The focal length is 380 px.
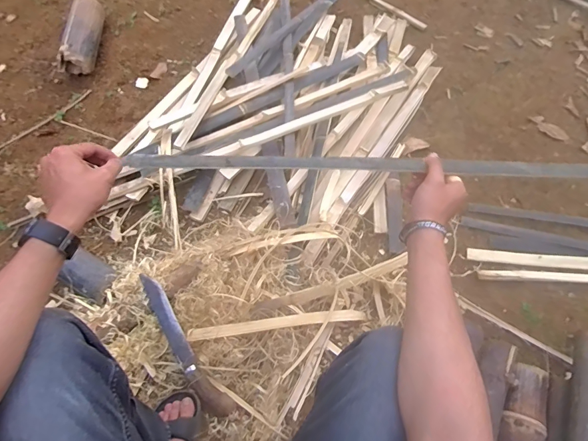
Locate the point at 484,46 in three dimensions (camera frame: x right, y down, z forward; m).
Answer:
(0.694, -0.633, 1.388)

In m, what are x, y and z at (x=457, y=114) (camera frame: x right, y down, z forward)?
(0.519, -0.337, 1.213)

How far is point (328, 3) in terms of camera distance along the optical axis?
137.5cm

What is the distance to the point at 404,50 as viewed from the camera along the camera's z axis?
1311mm

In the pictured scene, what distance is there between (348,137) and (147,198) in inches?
23.68

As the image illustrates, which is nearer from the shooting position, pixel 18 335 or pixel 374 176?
pixel 18 335

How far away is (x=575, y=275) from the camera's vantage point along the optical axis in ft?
3.063

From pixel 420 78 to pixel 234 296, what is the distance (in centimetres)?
90.0

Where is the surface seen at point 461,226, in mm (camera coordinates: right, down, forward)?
(458, 15, 1039)

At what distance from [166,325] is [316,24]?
1.110 metres

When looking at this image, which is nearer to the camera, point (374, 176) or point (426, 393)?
point (426, 393)

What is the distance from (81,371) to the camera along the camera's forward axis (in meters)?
0.434

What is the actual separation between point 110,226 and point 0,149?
46.2 cm

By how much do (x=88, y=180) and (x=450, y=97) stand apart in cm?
115.5

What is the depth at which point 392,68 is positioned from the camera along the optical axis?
1.241 m

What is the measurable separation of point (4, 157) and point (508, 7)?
1.881 meters

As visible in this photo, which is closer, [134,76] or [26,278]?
[26,278]

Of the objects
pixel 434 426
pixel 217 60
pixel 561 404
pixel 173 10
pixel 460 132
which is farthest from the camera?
pixel 173 10

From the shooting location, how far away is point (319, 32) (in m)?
1.338

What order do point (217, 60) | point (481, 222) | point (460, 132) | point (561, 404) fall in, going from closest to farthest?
point (561, 404) → point (481, 222) → point (460, 132) → point (217, 60)

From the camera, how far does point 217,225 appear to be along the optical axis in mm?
1013

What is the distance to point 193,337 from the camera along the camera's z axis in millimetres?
820

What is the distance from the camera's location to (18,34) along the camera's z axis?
4.502 ft
